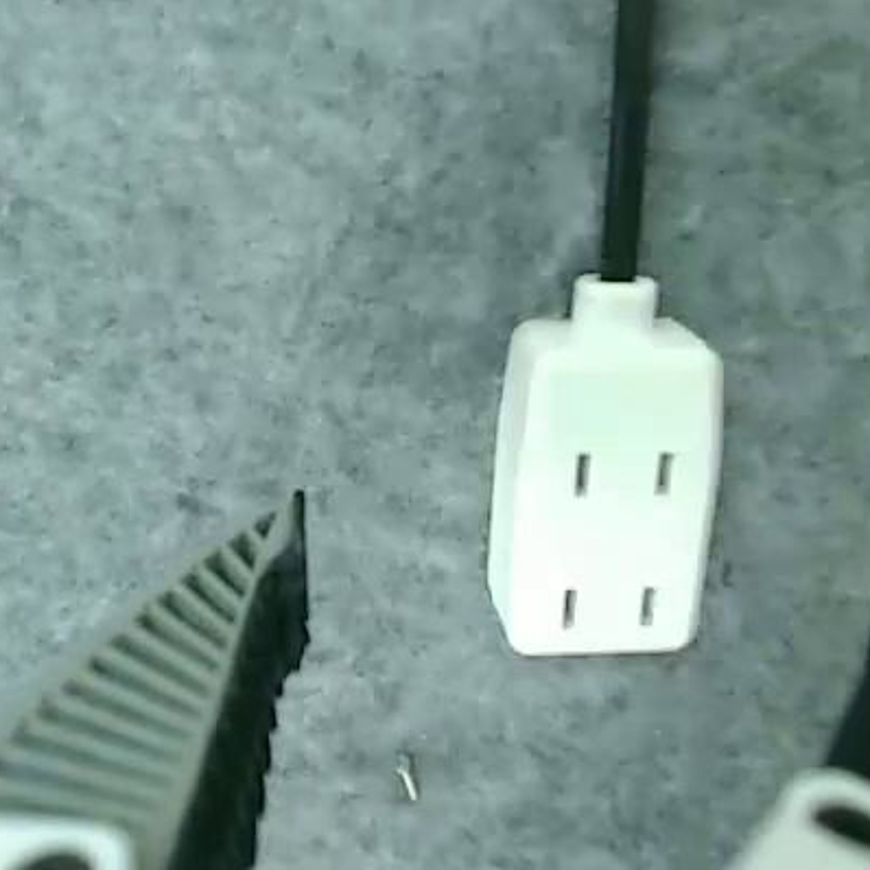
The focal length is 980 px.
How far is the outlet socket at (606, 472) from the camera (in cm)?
14.8
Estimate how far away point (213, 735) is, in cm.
8.5
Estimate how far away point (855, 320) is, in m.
0.158
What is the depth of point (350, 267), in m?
0.151
